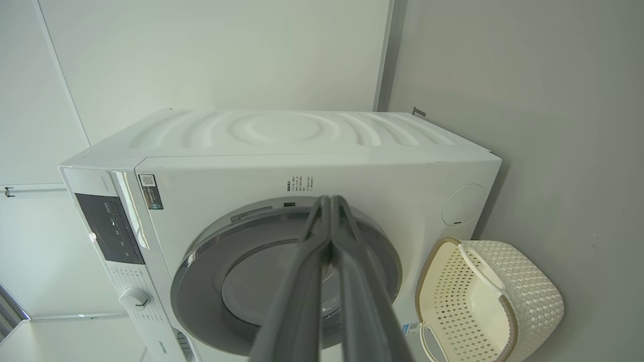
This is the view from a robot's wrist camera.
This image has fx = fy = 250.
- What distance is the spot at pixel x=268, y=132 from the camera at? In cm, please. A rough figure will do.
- Around 54 cm.
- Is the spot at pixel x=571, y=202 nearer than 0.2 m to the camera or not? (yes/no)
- No.
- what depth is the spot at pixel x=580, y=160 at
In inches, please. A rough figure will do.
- Around 15 in.
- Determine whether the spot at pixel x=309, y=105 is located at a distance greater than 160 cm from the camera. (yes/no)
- No.
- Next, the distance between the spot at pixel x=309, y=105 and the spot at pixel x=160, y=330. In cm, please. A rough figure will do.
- Around 82 cm.
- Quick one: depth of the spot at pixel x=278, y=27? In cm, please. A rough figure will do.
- Around 81 cm.
